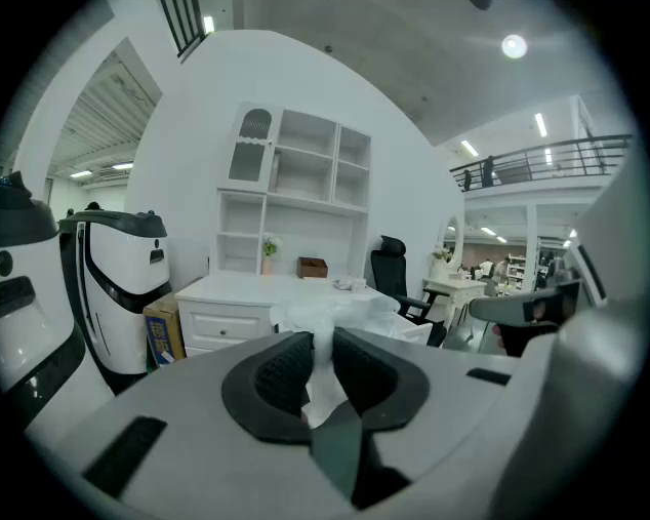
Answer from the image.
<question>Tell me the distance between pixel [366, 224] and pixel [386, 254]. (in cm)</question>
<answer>It's about 38.8 centimeters.</answer>
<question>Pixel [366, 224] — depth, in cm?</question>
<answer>105.9 centimeters, roughly.</answer>
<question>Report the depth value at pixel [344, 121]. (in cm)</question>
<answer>Roughly 110.4 centimeters from the viewpoint.</answer>
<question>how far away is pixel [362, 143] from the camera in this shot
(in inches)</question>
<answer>41.4 inches, roughly.</answer>
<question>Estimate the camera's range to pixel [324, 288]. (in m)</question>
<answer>That's 0.841 meters.</answer>
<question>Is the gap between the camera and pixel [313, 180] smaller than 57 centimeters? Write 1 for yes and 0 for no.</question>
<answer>0</answer>
